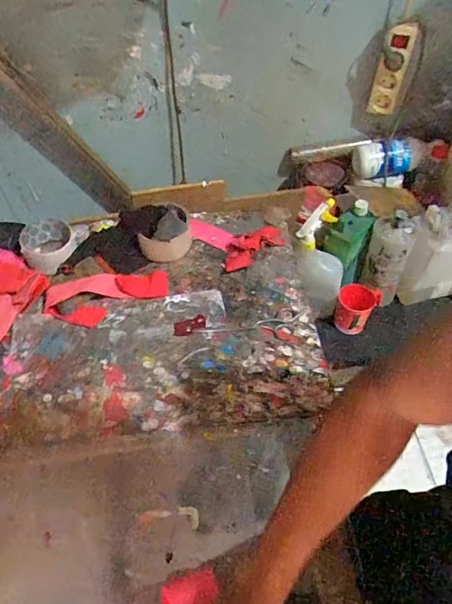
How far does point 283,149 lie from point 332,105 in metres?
0.14

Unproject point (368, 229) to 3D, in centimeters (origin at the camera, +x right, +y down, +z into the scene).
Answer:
(26.4, -13.4, 83.2)

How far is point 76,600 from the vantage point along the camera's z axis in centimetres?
45.0

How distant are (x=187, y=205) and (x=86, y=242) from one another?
0.19 meters

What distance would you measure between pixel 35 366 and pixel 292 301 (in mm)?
372

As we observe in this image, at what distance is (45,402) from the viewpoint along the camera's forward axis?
58.4 cm

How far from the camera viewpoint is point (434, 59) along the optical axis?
816 millimetres

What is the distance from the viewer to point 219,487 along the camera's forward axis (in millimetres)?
509

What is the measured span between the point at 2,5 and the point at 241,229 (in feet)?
1.92

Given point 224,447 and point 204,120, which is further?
point 204,120

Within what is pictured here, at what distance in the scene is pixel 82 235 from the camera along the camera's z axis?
78.3 centimetres

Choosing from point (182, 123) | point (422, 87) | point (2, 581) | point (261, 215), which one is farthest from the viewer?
point (182, 123)

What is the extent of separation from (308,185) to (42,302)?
0.60m

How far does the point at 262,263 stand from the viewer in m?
0.69

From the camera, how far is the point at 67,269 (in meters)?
0.70

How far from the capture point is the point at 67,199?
107.7cm

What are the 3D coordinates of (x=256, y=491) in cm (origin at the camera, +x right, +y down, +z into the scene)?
(3.4, 21.2, 50.2)

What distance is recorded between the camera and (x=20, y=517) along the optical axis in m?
0.50

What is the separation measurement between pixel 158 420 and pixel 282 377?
168 millimetres

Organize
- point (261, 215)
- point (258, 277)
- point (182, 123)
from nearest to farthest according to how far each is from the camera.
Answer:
point (258, 277) → point (261, 215) → point (182, 123)

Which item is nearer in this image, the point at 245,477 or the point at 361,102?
the point at 245,477

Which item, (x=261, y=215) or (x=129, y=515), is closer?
(x=129, y=515)

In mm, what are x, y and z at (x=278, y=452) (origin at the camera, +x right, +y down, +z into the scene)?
(61, 177, 529)
